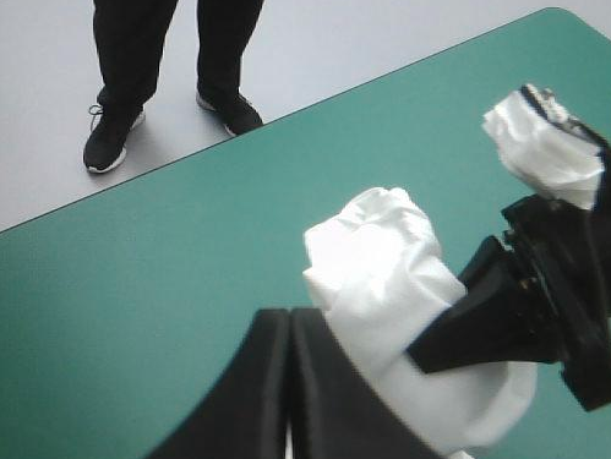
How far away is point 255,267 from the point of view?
0.592 metres

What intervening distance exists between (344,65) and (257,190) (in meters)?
1.262

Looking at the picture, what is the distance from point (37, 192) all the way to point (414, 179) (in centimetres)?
117.6

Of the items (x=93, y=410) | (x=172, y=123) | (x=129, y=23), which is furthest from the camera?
(x=172, y=123)

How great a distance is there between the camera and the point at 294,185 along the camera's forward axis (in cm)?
65.0

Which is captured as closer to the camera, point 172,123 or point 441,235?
point 441,235

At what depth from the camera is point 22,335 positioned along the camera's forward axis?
542mm

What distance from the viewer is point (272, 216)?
627mm

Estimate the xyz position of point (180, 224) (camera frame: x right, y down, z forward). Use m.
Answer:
(-0.128, -0.005, 0.615)

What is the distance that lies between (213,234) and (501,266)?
0.348 m

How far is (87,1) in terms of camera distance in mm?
1960

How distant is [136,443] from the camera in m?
0.498

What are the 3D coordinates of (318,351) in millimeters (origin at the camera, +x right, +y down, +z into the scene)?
(2, 20, 98)

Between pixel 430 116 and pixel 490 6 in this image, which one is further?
pixel 490 6

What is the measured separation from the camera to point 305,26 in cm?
190.3

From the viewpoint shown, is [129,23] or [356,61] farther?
[356,61]

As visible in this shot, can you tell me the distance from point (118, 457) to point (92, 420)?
0.038 meters

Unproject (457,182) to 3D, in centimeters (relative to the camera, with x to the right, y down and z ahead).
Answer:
(16.5, -5.1, 66.3)

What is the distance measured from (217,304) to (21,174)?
1200 mm

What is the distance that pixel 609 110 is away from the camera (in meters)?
0.732

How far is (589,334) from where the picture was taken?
0.277 meters

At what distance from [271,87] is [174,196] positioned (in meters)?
1.176

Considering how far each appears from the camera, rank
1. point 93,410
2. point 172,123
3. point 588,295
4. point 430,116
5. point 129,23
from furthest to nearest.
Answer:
point 172,123 > point 129,23 > point 430,116 > point 93,410 > point 588,295
